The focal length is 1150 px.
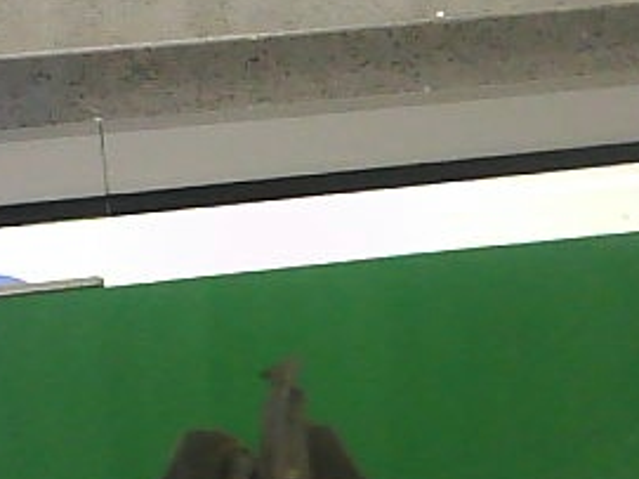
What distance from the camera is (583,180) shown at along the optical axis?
63.7 centimetres

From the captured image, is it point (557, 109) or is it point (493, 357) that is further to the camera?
point (557, 109)

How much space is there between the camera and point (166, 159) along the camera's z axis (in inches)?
23.83

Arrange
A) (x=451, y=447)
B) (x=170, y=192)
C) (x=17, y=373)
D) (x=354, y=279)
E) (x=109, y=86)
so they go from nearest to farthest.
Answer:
1. (x=451, y=447)
2. (x=17, y=373)
3. (x=354, y=279)
4. (x=109, y=86)
5. (x=170, y=192)

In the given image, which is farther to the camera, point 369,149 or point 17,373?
point 369,149

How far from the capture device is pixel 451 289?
0.423 meters

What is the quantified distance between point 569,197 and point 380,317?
24.5cm

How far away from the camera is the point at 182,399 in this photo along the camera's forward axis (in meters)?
0.373

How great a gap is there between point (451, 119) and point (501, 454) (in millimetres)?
304

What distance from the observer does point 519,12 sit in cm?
59.2

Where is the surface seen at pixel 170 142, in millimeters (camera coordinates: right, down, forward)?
(-78, -51, 600)

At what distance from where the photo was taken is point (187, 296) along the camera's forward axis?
422mm

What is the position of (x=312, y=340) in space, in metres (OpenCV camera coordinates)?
(-0.002, 0.035, 0.398)

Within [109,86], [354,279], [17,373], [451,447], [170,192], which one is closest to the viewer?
[451,447]

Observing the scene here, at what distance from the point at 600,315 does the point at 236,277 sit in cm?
13.1

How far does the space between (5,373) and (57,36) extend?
23.9 cm

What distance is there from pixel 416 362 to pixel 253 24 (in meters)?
0.253

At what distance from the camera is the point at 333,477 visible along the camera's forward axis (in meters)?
0.104

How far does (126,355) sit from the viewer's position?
0.393 meters

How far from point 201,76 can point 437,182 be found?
0.150 meters

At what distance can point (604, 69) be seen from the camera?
0.615m

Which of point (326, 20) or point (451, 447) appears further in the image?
point (326, 20)

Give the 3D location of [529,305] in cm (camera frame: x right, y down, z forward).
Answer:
(7.4, 2.3, 41.4)
